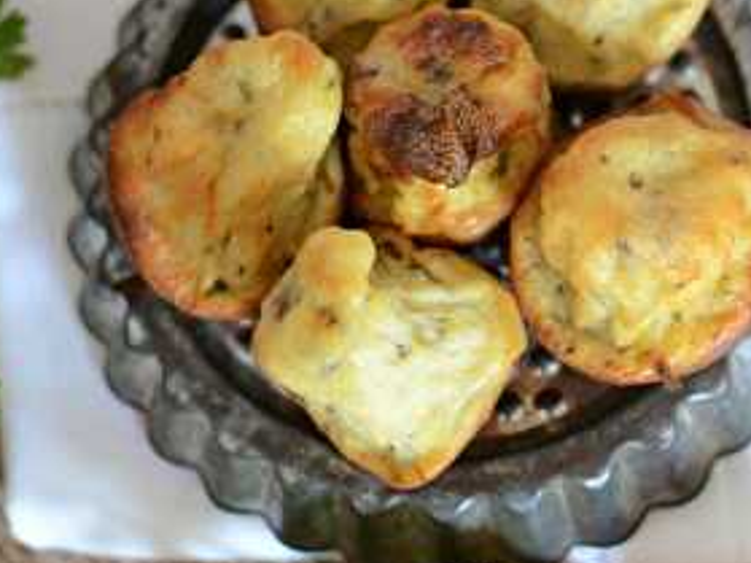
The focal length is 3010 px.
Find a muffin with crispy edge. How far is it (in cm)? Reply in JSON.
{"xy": [230, 171], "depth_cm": 56.2}
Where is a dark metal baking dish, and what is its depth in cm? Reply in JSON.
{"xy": [545, 410], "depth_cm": 58.9}
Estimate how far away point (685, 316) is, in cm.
55.2
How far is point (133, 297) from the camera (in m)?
0.601
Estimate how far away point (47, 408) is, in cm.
63.6
